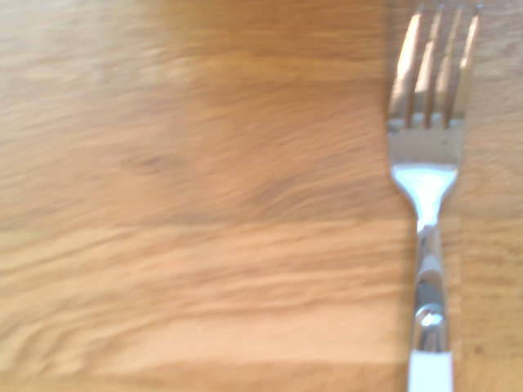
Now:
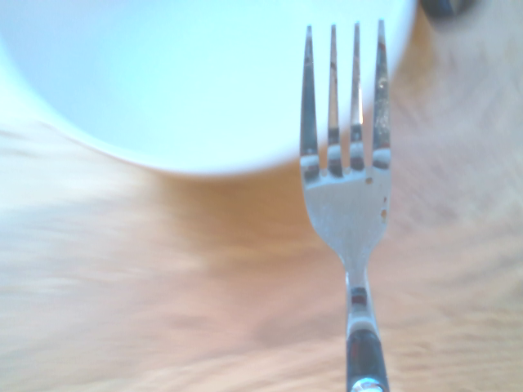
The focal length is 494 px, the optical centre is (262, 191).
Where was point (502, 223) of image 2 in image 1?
out of view
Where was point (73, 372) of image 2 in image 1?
out of view
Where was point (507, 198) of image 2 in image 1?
out of view
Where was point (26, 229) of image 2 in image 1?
out of view
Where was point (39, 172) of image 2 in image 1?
out of view
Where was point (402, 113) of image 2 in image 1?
out of view
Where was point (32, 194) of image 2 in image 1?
out of view
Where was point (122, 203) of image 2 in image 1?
out of view
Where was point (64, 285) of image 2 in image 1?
out of view
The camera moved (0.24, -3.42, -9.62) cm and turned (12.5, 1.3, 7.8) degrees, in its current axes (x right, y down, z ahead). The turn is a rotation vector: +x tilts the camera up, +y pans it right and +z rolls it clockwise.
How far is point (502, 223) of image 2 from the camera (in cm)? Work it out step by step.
Same point in image 1: out of view, so can't triangulate
Depth: about 27.7 cm
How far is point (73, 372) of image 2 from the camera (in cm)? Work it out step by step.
Same point in image 1: out of view, so can't triangulate
Depth: about 25.8 cm
